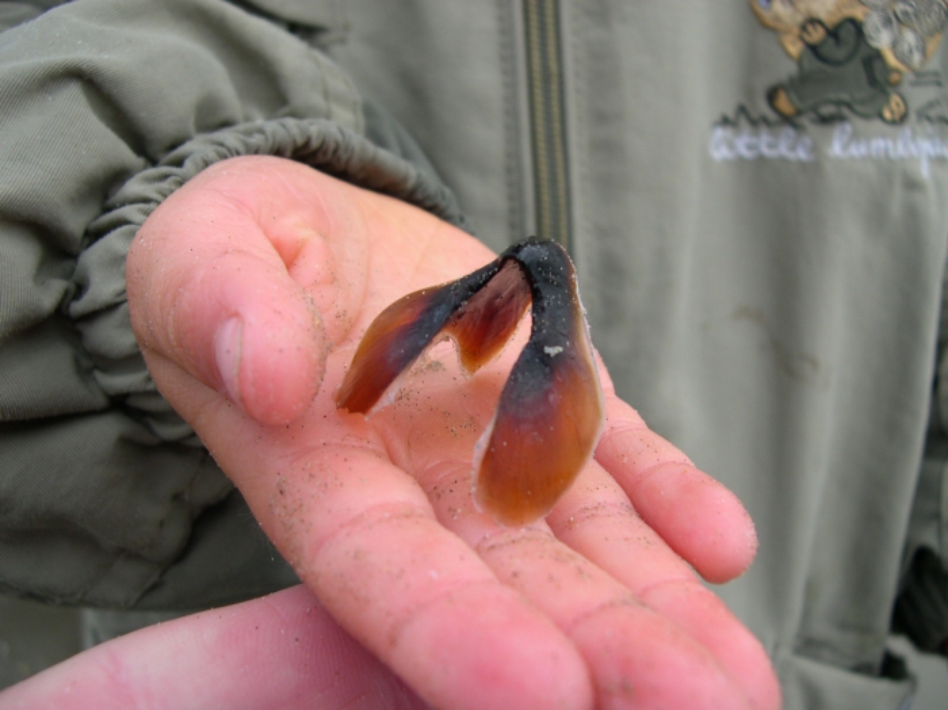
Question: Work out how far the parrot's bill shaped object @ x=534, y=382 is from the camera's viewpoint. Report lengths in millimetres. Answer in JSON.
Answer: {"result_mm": 132}

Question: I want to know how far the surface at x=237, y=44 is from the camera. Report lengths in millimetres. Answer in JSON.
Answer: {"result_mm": 193}

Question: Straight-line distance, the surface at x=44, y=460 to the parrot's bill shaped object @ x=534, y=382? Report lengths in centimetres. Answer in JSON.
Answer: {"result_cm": 10.1}

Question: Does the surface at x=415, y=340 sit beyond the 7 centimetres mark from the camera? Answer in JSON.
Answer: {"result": true}

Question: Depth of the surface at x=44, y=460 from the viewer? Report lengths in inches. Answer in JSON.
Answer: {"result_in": 6.0}

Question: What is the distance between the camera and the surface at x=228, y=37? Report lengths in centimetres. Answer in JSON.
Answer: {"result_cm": 19.3}

